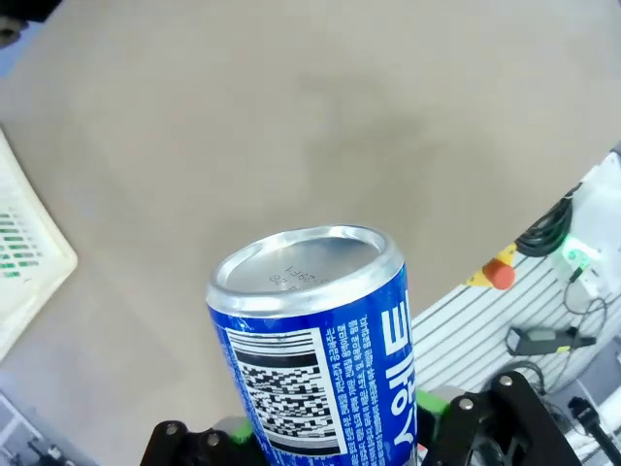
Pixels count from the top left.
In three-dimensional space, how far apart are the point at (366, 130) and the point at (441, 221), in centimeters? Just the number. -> 14.2
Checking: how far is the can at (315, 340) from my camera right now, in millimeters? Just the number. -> 76
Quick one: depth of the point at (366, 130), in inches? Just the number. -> 14.2
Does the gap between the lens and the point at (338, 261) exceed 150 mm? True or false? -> False
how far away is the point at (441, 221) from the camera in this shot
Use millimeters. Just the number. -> 400
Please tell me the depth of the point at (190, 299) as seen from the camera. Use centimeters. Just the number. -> 39.5
